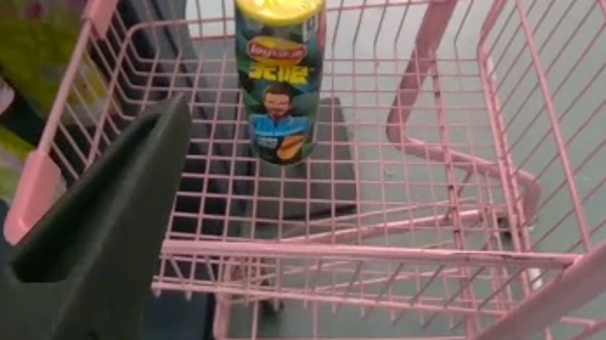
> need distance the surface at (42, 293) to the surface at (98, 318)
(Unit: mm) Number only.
10
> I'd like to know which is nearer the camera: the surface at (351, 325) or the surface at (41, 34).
surface at (41, 34)
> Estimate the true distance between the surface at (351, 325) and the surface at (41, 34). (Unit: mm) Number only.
633
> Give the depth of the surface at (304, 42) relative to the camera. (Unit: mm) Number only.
379
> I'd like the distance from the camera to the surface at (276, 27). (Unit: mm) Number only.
361
